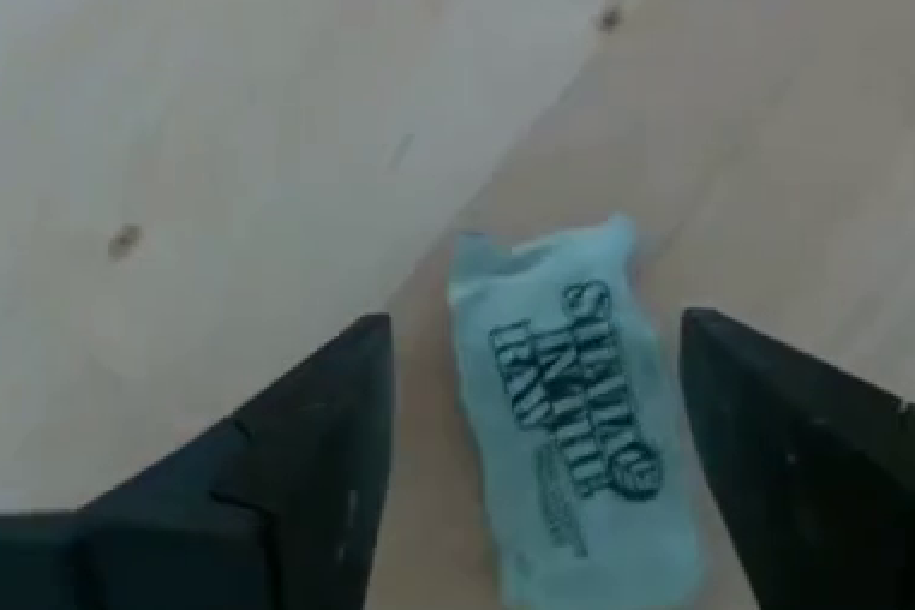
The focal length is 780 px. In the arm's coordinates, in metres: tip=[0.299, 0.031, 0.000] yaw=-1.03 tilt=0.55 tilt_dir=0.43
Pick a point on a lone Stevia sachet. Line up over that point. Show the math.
Lone Stevia sachet: at (560, 409)
Spot straight below the gripper: (526, 336)
Error right in the picture ≈ 0.004 m
Error up in the picture ≈ -0.011 m
Picture right, in the arm's axes = (cos(yaw), sin(yaw)) = (cos(-1.03), sin(-1.03)) = (0.515, -0.857)
Picture up, in the arm's axes = (-sin(yaw), cos(yaw)) = (0.857, 0.515)
Move = error right × picture right + error up × picture up = 0.004 × (0.515, -0.857) + (-0.011) × (0.857, 0.515) = (-0.007, -0.009) m
Goal = tip + move = (0.299, 0.031) + (-0.007, -0.009) = (0.292, 0.022) m
Length of the move = √((-0.007)² + (-0.009)²) = 0.011 m
Lined up already (within 0.02 m)? 0.011 < 0.02, so yes
